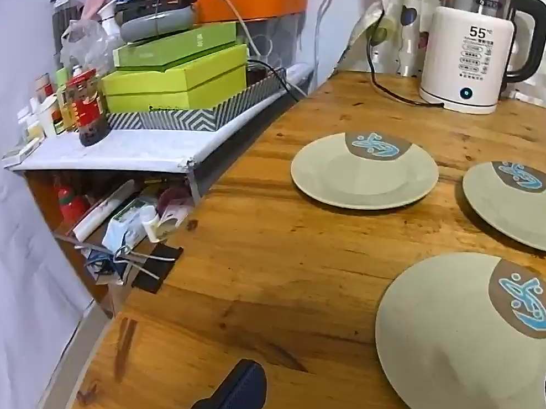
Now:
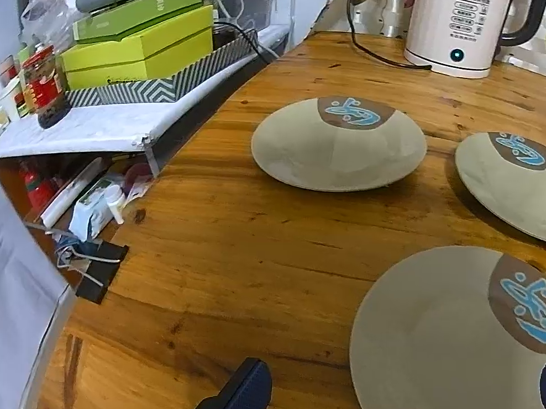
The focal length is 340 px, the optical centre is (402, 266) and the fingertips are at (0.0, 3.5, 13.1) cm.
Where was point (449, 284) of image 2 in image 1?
[455, 282]
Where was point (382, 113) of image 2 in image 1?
[400, 147]
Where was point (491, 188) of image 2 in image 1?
[494, 208]
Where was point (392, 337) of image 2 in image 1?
[410, 321]
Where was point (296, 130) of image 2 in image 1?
[327, 160]
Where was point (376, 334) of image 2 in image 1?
[395, 321]
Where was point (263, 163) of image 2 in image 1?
[301, 186]
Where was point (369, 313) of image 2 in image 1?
[388, 304]
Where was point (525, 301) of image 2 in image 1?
[520, 296]
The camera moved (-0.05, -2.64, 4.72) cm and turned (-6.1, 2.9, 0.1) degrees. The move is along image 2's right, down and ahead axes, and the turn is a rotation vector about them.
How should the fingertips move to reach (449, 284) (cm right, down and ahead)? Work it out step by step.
Match in image 1: (455, 282)
Lens distortion: small
Corrected for the turn = (455, 282) rotated by (6.1, -2.9, -0.1) degrees = (438, 246)
Shift in y = 246 - 284 = -38 px
Pixels from centre = 246 - 266 = -20 px
Depth = (focal length * move down - pixels from centre * move ahead) / shift = (340 * (-2.64) - (-20) * 4.72) / (-38) = (-897.6 - (-94.4)) / (-38) = -803.2 / (-38) = 21.1 cm
Right of the camera = (x - centre x) * depth / focal length = (449 - 402) * 21.1 / 340 = 2.9 cm
Down from the camera = (y - centre y) * depth / focal length = (284 - 266) * 21.1 / 340 = 1.1 cm
Offset = (right, down, depth) - fingertips = (2.9, 1.1, 21.1) - (0.0, 3.5, 13.1) = (2.9, -2.4, 8.0) cm
Between the fingers? no
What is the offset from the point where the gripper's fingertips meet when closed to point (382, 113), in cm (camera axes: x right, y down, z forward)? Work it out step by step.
Match in image 1: (400, 147)
Lens distortion: too large to triangulate
Estimated depth: about 30.7 cm
Right of the camera: about -2.0 cm
Down from the camera: about -14.9 cm
Offset = (right, down, depth) - fingertips = (-2.0, -14.9, 30.7) - (0.0, 3.5, 13.1) = (-2.0, -18.4, 17.6) cm
Between the fingers? no
